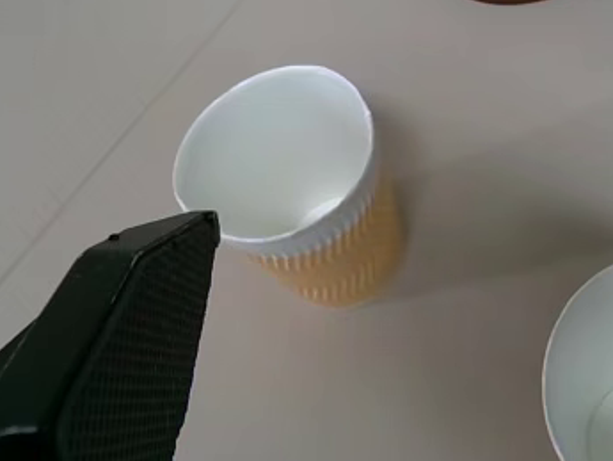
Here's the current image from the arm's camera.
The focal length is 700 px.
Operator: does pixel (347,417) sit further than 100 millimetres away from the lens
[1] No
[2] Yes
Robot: 2
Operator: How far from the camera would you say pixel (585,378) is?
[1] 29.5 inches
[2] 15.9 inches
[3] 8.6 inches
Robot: 3
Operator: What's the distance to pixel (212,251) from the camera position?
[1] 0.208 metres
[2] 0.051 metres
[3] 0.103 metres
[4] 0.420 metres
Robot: 3
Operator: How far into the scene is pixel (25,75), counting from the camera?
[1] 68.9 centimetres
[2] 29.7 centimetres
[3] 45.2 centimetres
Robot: 3
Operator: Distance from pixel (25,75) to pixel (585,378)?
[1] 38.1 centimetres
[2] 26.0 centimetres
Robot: 1
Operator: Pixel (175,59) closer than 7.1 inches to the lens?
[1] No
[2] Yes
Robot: 1
